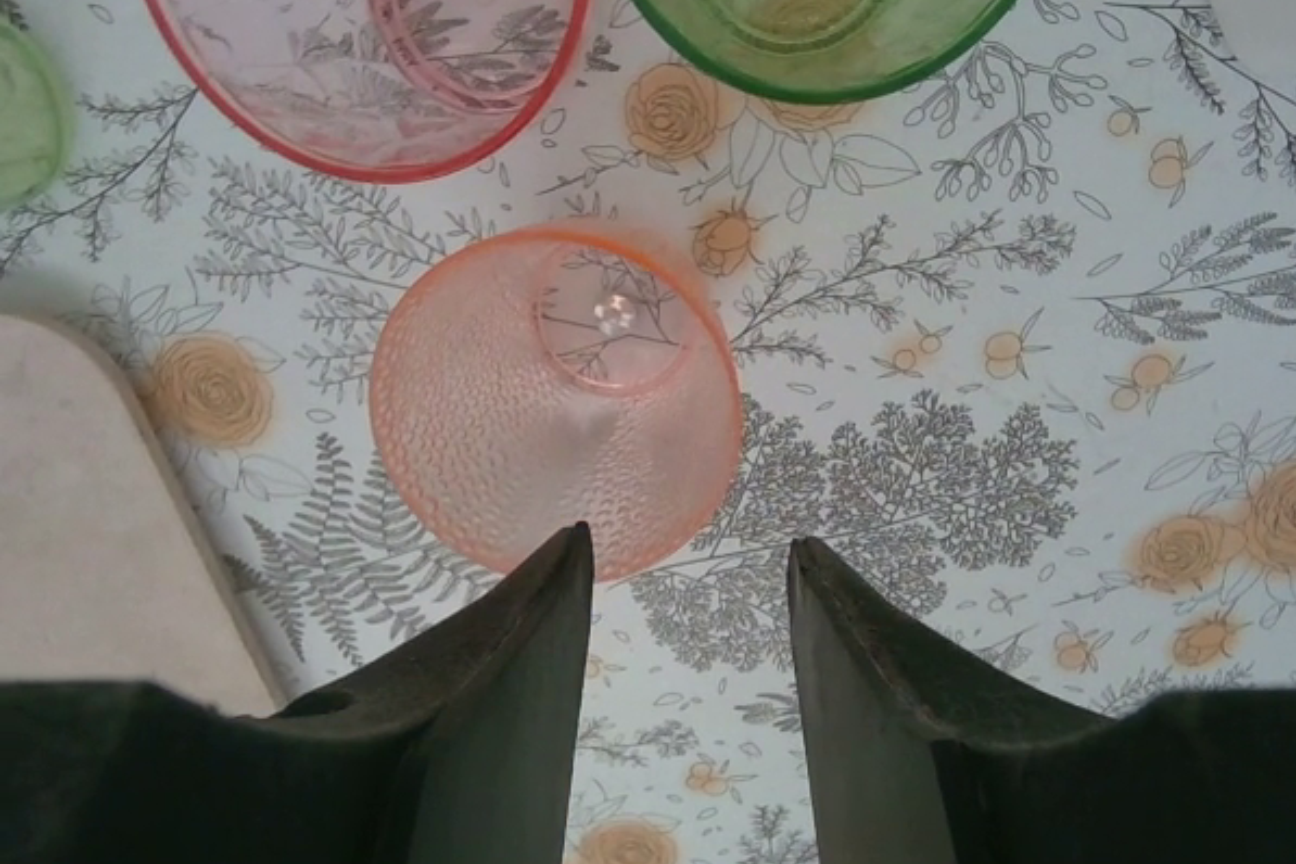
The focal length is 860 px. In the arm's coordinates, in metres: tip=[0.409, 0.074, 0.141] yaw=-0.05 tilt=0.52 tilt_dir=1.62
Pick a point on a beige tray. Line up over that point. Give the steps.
Beige tray: pixel (113, 587)
Going straight down, the gripper lands at: (700, 482)
Error right in the picture ≈ -0.216 m
Error up in the picture ≈ -0.084 m
Picture right, in the arm's axes = (cos(yaw), sin(yaw)) = (cos(-0.05), sin(-0.05)) = (0.999, -0.050)
Picture up, in the arm's axes = (-sin(yaw), cos(yaw)) = (0.050, 0.999)
Move = error right * picture right + error up * picture up = -0.216 * (0.999, -0.050) + (-0.084) * (0.050, 0.999) = (-0.220, -0.073) m
Target = tip + move = (0.409, 0.074) + (-0.220, -0.073) = (0.189, 0.001) m
Length of the move = sqrt((-0.220)^2 + (-0.073)^2) = 0.232 m
Lined up before moving (within 0.02 m)? 0.232 >= 0.02, so no
